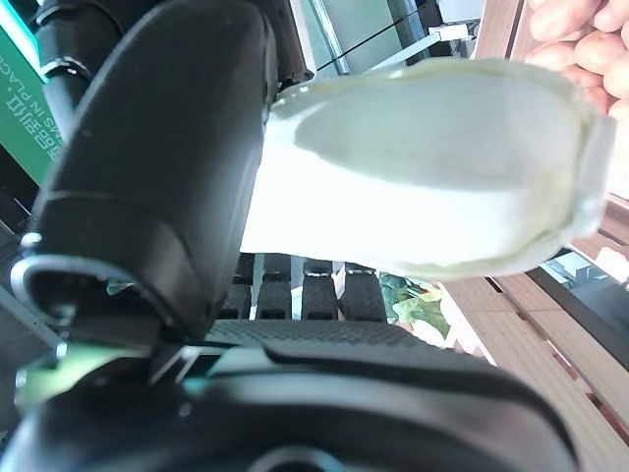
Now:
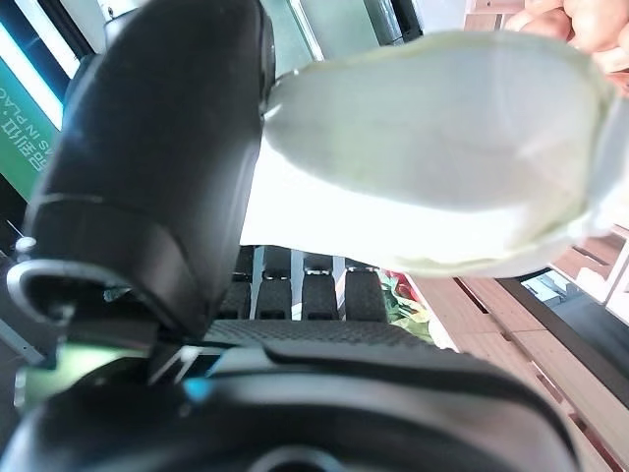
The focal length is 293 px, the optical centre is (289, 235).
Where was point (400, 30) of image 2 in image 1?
[415, 5]
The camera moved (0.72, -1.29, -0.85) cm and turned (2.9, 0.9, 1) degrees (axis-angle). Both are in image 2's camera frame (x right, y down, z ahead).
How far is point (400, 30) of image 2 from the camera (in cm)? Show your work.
Match in image 1: (415, 5)
Lens distortion: small
Corrected for the turn = (415, 5) rotated by (-2.9, -0.9, -1) degrees = (401, 27)
Disparity in y = 27 - 30 = -3 px, too small to triangulate
Depth ≈ 159.3 cm
